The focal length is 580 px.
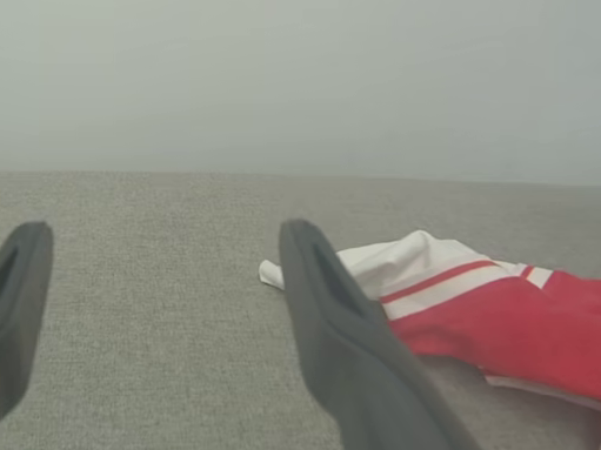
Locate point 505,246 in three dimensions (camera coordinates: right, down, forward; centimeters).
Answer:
(13.4, 1.3, 42.0)

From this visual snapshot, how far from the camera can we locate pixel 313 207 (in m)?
0.43

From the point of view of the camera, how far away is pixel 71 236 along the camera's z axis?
1.104 ft

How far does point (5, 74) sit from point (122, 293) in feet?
1.22

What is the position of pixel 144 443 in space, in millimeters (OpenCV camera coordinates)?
(-63, 88, 227)

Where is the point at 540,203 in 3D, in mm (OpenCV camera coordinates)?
(187, -18, 502)

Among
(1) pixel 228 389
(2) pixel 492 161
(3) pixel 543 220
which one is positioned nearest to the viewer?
(1) pixel 228 389

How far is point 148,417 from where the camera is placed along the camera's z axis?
237mm

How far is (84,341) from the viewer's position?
10.36 inches

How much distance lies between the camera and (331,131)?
0.67 m

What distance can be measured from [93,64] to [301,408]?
440mm

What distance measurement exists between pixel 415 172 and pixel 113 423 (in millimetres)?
558

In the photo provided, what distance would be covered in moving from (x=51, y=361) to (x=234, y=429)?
0.09 metres

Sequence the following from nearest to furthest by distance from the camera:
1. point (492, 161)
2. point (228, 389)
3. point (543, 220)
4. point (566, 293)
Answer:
point (228, 389) < point (566, 293) < point (543, 220) < point (492, 161)

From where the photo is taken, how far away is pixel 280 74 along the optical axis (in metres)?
0.62

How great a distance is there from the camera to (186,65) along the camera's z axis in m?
0.58

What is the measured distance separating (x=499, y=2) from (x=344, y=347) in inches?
25.39

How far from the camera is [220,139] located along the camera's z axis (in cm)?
63.9

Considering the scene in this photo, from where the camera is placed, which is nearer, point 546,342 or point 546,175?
point 546,342

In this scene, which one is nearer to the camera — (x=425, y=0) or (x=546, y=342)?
(x=546, y=342)

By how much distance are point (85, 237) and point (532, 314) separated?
0.24m

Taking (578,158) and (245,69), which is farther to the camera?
(578,158)

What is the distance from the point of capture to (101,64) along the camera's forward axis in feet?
1.84
